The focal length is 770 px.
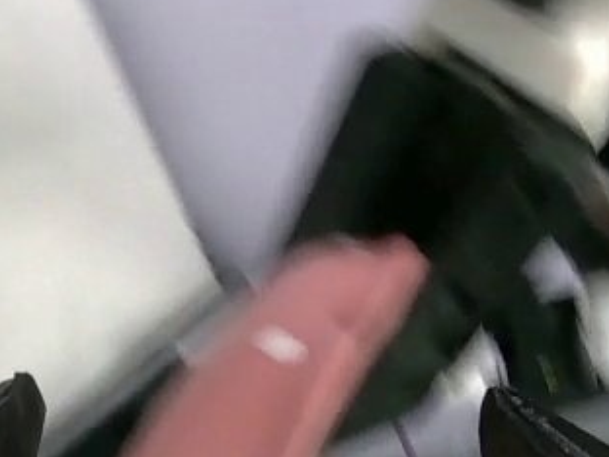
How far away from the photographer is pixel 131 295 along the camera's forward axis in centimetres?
77.2

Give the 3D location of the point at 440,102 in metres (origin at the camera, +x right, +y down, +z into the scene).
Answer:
(0.035, -0.032, 0.204)

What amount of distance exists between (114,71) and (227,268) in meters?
0.264

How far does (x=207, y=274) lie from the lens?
35.61 inches

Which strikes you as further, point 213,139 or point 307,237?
point 213,139

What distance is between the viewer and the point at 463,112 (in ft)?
0.661

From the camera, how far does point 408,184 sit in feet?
0.697

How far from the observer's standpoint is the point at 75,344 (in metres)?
0.679

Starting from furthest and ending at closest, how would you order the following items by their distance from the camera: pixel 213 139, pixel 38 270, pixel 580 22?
pixel 213 139, pixel 38 270, pixel 580 22

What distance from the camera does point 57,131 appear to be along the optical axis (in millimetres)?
755

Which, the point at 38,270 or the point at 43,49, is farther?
the point at 43,49

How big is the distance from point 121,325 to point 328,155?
57.4cm

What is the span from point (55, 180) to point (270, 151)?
0.250 metres

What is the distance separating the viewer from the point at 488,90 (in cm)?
19.8

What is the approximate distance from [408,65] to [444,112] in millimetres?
15

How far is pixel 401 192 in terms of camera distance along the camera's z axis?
0.213m

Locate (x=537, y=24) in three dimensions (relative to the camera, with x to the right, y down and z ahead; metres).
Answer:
(0.060, -0.052, 0.204)

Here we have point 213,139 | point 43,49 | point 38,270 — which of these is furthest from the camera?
point 213,139

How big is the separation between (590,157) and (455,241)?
4.1 centimetres

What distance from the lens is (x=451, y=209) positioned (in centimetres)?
20.5

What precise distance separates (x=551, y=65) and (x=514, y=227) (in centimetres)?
4.2

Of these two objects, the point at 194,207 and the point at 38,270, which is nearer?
the point at 38,270

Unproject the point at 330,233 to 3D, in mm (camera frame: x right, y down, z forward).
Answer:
(7, 2, 214)
